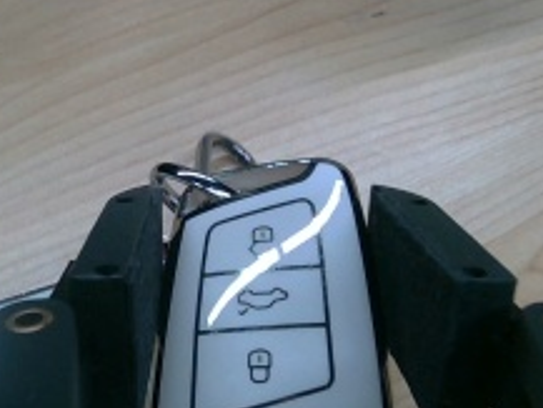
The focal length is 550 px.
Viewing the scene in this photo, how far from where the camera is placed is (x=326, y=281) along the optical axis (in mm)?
90

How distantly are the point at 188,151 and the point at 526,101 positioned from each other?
11.8 centimetres

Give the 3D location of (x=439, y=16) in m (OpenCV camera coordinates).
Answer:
(0.064, -0.072, 0.215)

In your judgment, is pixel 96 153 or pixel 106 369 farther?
pixel 96 153

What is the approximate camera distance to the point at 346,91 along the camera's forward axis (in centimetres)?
19.3

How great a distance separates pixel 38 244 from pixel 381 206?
0.105 meters

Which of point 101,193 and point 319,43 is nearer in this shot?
point 101,193

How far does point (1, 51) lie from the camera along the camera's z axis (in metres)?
0.188

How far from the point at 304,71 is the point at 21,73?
101 millimetres

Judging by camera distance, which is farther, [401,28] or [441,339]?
[401,28]

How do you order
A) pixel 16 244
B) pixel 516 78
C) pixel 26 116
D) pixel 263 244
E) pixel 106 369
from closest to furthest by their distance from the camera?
pixel 106 369, pixel 263 244, pixel 16 244, pixel 26 116, pixel 516 78

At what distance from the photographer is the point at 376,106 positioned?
0.191 metres

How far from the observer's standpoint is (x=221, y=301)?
0.289 feet

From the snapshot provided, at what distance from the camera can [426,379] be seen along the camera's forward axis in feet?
0.271

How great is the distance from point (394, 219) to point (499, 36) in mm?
151

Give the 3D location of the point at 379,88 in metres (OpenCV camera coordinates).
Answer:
(0.037, -0.040, 0.194)

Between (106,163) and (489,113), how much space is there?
0.426 feet

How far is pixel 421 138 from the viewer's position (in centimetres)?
18.6

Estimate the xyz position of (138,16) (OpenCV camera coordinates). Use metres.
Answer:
(-0.051, -0.072, 0.202)

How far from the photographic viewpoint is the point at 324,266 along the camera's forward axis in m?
0.092

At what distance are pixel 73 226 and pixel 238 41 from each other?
92mm

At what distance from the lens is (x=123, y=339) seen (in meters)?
0.074

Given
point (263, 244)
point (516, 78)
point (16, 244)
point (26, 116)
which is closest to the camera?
point (263, 244)
